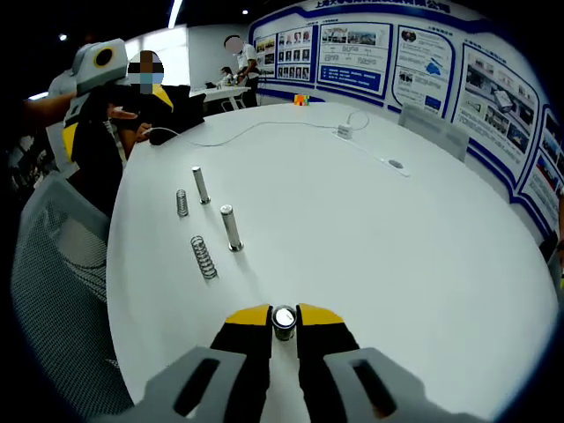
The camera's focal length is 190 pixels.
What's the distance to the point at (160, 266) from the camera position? 17.6 cm.
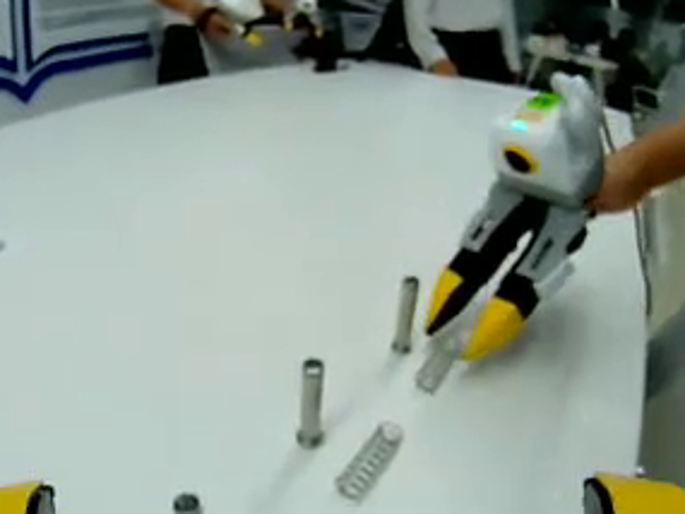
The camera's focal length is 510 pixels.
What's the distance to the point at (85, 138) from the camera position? 80.7 cm.
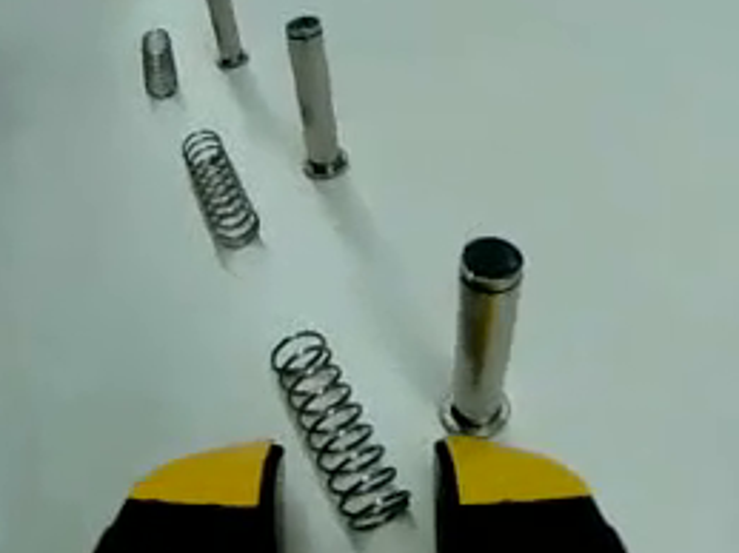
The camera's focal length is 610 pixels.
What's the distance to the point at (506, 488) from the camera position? 8.8 cm.
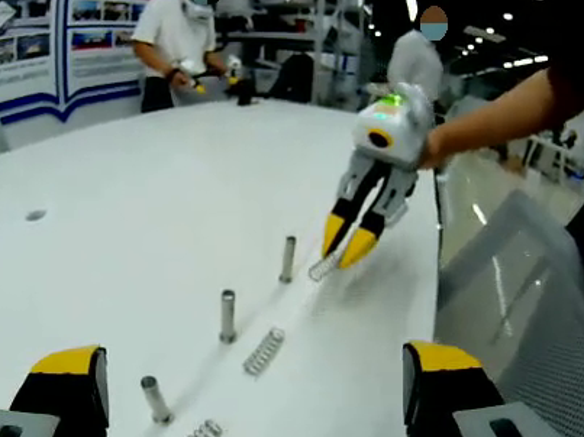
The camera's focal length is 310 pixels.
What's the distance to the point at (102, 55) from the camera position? 178.7 cm.
